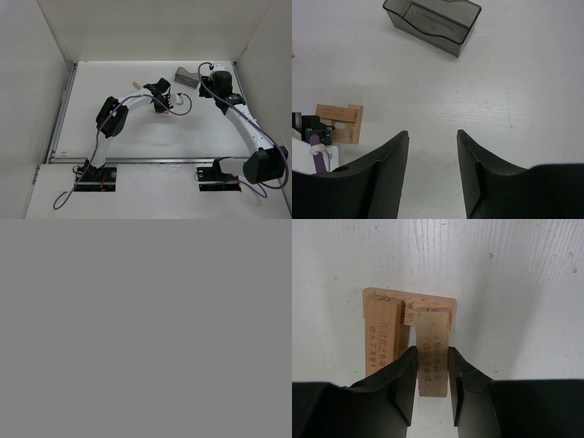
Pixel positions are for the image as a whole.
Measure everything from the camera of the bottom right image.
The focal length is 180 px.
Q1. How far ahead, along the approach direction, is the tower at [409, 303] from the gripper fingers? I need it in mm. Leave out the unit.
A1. 24

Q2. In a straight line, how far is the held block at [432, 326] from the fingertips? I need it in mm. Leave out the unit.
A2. 28

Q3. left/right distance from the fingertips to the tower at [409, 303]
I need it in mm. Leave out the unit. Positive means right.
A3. -17

